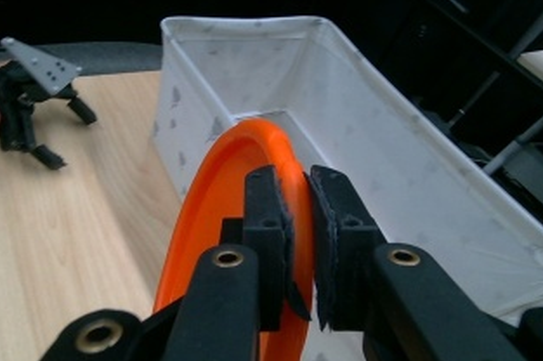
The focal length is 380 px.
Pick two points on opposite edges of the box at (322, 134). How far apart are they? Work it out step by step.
Physical size ≈ 45.7 cm
Endpoints: (162, 72), (531, 215)
Size in pixels = √((531 − 162)² + (215 − 72)²) = 396 px
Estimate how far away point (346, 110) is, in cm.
60.0
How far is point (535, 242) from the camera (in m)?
0.417
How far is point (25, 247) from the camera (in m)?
0.414
